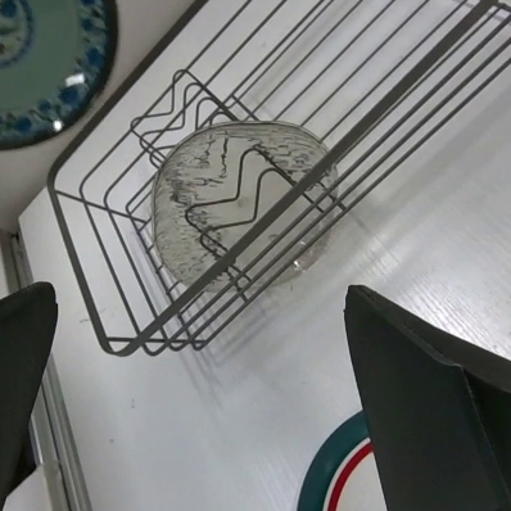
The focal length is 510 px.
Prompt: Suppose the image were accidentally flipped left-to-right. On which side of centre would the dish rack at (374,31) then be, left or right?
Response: left

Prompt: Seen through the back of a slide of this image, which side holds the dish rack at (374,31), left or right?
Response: left

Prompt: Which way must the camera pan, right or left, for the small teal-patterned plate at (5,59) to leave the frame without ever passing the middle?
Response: right

